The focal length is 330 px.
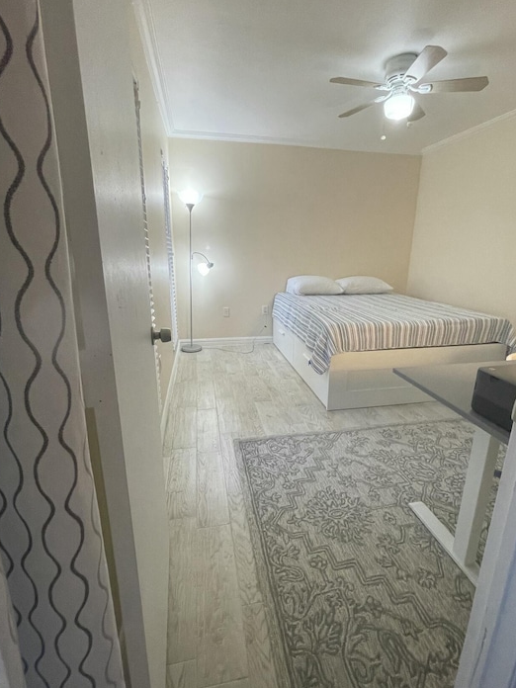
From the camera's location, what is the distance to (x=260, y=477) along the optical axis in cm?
180

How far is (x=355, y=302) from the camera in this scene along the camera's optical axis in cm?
337

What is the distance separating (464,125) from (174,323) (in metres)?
3.46

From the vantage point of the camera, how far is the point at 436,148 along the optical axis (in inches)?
147

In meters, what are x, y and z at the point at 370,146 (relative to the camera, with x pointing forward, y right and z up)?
(3.77, 1.32, 2.30)

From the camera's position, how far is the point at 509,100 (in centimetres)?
260

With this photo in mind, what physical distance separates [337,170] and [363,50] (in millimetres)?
1877

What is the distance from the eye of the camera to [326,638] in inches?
41.2

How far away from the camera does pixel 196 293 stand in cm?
398

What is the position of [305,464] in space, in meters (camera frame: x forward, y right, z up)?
(1.92, 0.29, -0.71)

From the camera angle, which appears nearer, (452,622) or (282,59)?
(452,622)

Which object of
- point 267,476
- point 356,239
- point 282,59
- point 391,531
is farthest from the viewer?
point 356,239

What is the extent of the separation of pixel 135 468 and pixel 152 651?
18.2 inches

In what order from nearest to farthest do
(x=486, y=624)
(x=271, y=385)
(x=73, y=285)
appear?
(x=73, y=285) → (x=486, y=624) → (x=271, y=385)

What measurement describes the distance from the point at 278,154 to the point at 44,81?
3937mm

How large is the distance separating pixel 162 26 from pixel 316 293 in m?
2.56

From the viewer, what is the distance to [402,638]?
1.04 m

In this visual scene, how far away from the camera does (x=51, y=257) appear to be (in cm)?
36

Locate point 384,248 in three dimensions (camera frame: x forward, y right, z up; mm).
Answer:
(4213, 1661, 1250)

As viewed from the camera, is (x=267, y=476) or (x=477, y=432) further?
(x=267, y=476)

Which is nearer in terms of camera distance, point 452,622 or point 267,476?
point 452,622

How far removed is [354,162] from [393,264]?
1355 mm

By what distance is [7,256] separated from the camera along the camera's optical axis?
0.35 meters
